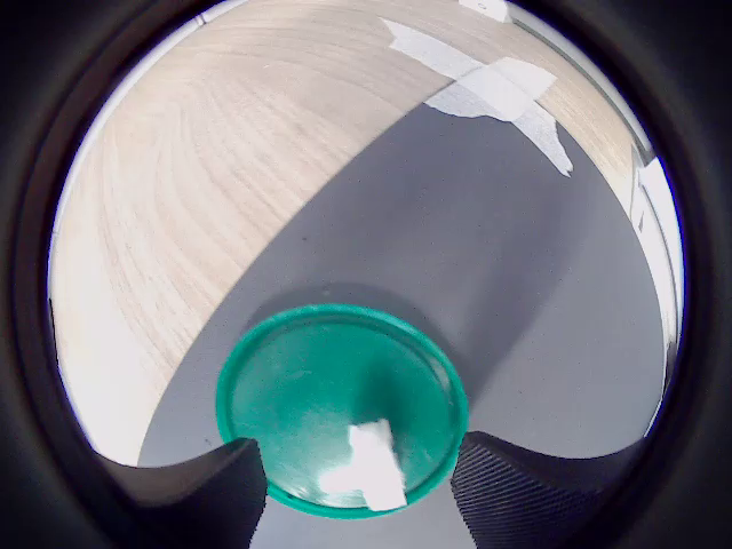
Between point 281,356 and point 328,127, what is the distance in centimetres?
8.3

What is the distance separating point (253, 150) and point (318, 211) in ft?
0.130

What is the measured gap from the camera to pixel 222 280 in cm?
10.3

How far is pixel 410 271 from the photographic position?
0.101 meters

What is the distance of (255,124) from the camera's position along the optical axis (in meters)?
0.108

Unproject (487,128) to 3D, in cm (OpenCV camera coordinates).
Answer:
(4.7, -6.2, 10.5)

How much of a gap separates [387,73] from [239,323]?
11.6 centimetres

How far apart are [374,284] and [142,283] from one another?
102mm

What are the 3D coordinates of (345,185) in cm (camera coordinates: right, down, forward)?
(-0.8, -3.2, 10.4)

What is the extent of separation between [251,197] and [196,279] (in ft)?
0.120

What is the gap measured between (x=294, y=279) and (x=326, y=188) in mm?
32

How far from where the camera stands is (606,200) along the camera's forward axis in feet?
0.333

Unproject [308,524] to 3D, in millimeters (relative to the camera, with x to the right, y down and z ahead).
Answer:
(-27, 108, 94)

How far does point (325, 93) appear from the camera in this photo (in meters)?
0.108

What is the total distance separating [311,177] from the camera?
0.344ft

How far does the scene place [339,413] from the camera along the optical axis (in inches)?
3.82

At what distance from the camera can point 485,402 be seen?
0.097 m

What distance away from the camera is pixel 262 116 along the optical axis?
108 mm
